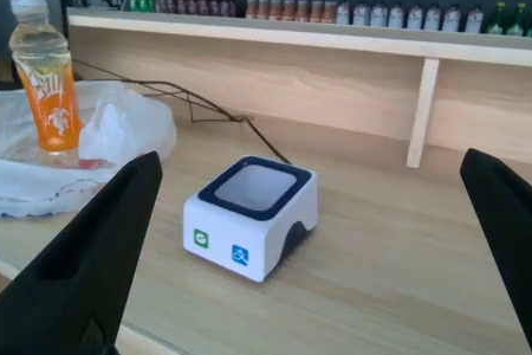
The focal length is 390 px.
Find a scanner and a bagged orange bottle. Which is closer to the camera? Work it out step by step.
Scanner: pixel (252, 218), depth ≈ 33.4 cm
Bagged orange bottle: pixel (45, 77), depth ≈ 51.2 cm
Comparison: 33.4 < 51.2
Closer to the camera: scanner
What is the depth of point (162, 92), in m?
0.826
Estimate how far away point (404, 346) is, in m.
0.293
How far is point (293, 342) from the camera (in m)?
0.295
